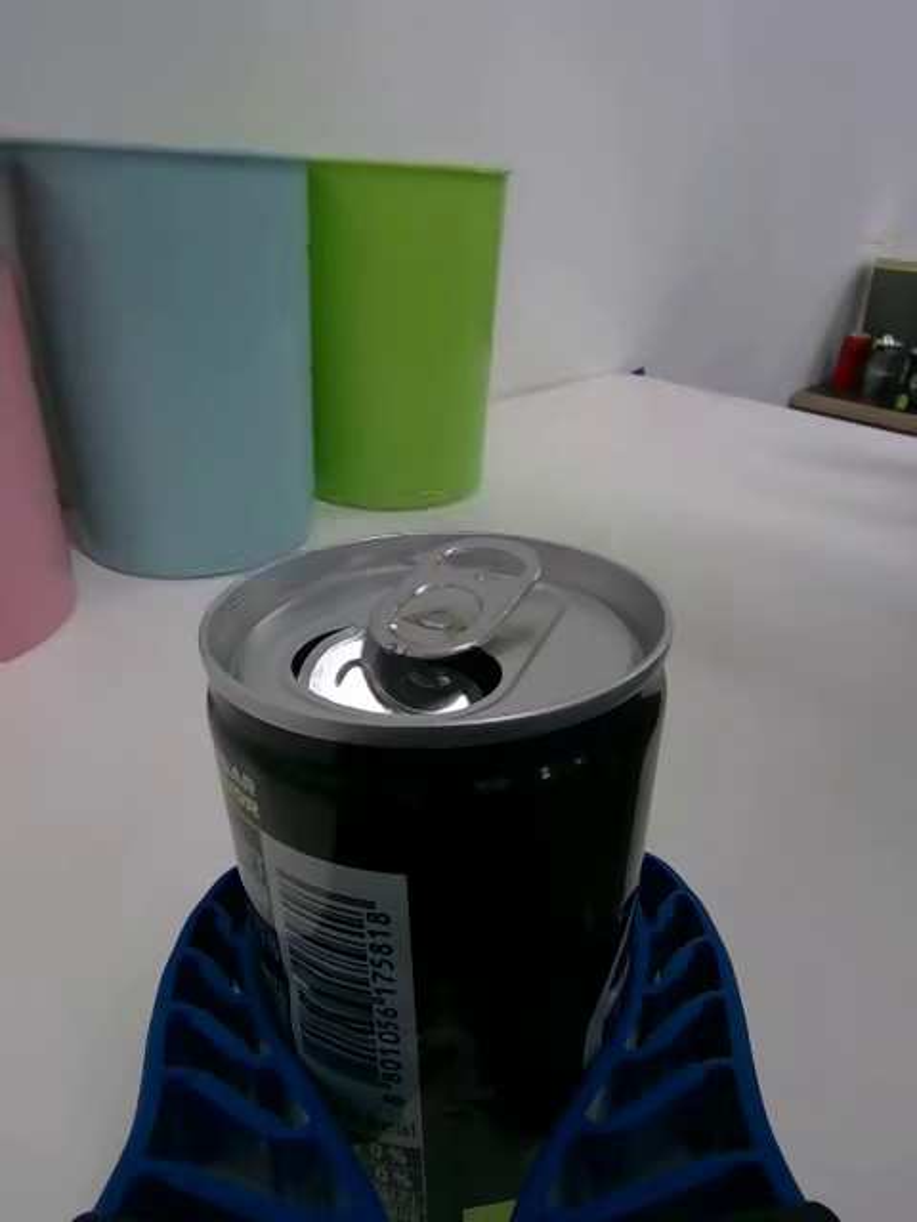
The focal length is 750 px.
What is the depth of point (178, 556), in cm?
44.0
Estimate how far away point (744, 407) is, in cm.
87.4
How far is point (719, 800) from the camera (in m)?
0.31
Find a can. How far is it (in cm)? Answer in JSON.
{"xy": [854, 350], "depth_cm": 149.4}
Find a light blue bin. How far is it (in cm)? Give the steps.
Pixel: (172, 333)
Opposite edges: (159, 152), (168, 574)
Size in pixels = sqrt((168 - 159)^2 + (574 - 152)^2) = 422 px
Physical size ≈ 21.7 cm
Depth = focal length * physical size / size in pixels = 750 * 21.7 / 422 = 38.6 cm
